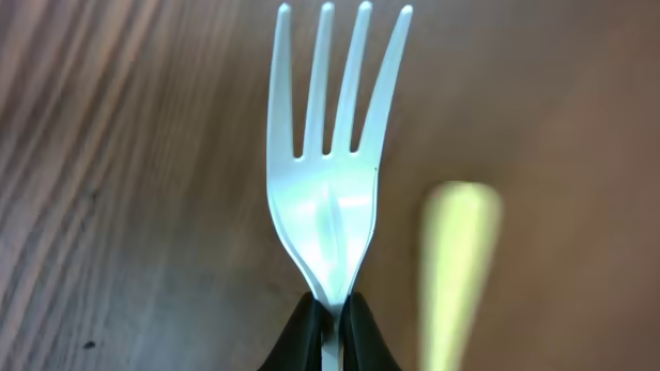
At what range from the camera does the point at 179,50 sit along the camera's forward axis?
9.3 cm

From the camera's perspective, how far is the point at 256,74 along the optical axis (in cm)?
9.9

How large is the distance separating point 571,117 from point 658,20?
0.041 metres

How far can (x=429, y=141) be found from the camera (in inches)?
4.58

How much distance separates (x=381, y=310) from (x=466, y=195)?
2.23 inches

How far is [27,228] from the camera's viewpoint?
4.03 inches

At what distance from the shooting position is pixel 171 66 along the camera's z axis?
9.4cm

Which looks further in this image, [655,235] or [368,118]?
[655,235]

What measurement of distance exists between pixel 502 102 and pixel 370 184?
53 mm

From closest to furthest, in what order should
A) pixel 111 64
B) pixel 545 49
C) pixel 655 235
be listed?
pixel 111 64
pixel 545 49
pixel 655 235

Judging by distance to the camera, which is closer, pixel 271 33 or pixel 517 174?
pixel 271 33

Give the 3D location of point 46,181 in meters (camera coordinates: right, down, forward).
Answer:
(-0.080, -0.001, 0.099)

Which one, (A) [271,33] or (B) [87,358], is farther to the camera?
(B) [87,358]

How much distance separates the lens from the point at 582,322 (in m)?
0.166

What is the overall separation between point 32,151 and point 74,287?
0.148ft

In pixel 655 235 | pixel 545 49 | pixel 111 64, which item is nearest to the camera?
pixel 111 64

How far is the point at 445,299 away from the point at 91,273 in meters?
0.128

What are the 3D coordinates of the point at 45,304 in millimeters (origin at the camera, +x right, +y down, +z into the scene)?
(-91, 38, 112)

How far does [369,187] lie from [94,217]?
85 mm

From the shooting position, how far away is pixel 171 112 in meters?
0.098

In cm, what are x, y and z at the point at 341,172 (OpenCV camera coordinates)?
(0.4, -0.4, 11.3)

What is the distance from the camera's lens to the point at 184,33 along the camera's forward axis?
0.301 ft

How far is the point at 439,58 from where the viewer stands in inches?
4.20
